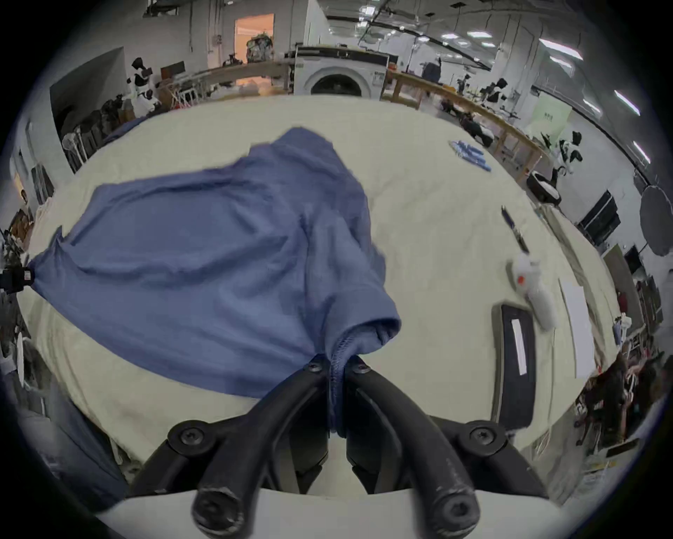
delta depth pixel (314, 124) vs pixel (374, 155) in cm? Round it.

7cm behind.

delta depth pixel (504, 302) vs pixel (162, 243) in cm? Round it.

3cm behind.

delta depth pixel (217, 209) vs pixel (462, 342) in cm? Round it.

3cm behind.

